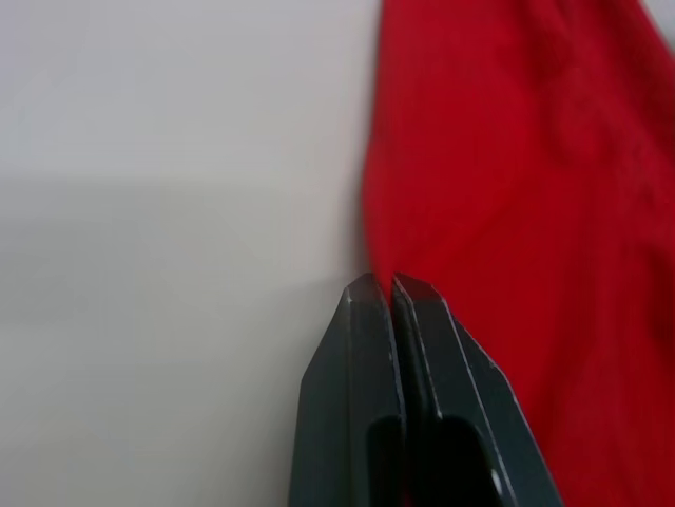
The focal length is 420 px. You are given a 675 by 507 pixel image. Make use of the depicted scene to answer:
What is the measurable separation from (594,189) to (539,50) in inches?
2.83

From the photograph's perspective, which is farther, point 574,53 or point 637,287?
point 574,53

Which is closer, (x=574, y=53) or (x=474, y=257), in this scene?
(x=474, y=257)

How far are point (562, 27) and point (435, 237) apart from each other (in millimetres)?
140

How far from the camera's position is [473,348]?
6.7 cm

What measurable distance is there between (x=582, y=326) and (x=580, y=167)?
6.3cm

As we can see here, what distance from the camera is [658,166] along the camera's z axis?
0.506 feet

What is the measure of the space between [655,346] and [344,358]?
0.100 m

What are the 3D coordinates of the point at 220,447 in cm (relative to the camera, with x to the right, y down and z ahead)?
(-2.2, 3.8, 8.0)

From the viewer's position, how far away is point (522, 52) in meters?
0.169

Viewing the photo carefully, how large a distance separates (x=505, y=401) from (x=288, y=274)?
0.192 ft

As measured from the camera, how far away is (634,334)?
0.113 m

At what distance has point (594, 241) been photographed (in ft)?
0.413

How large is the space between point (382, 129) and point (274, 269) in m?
0.056

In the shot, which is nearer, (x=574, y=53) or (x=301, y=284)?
(x=301, y=284)

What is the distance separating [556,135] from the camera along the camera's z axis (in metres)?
0.147

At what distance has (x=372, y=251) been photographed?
10.4 centimetres

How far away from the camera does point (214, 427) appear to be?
0.269ft

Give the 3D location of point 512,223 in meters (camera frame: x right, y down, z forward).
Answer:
(0.053, -0.008, 0.121)

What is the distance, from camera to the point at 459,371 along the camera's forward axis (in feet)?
0.205

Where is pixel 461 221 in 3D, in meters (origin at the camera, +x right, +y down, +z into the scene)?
(0.035, -0.008, 0.115)
